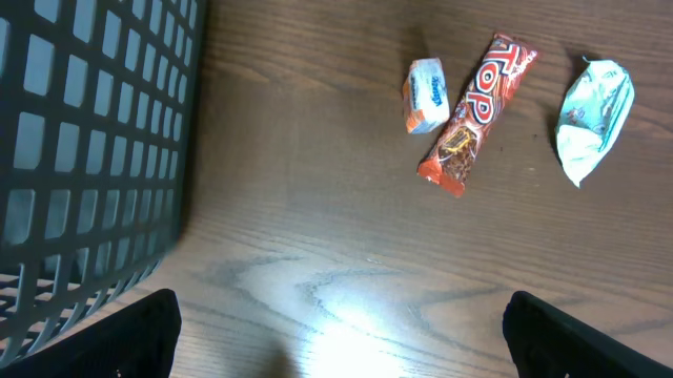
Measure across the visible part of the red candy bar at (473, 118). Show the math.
Physical span ≈ 16.5 cm
Edges: (438, 184), (517, 40)
Apparent span = √((517 − 438)² + (184 − 40)²) = 164 px
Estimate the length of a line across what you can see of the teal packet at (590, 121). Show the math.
Physical span ≈ 5.7 cm
Edges: (562, 107), (617, 135)
Apparent span = √((617 − 562)² + (135 − 107)²) = 62 px
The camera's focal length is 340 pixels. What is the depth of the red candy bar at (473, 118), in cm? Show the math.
Distance from the camera = focal length × physical span / apparent span = 340 × 16.5 / 164 = 34.2 cm
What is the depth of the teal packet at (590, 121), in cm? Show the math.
Distance from the camera = focal length × physical span / apparent span = 340 × 5.7 / 62 = 31.3 cm
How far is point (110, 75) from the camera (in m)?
0.205
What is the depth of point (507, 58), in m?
0.339
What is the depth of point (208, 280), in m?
0.368
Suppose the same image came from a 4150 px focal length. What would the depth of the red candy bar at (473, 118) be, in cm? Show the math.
Distance from the camera = focal length × physical span / apparent span = 4150 × 16.5 / 164 = 417.5 cm
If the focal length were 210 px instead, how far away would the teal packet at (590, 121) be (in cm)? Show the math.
Distance from the camera = focal length × physical span / apparent span = 210 × 5.7 / 62 = 19.3 cm
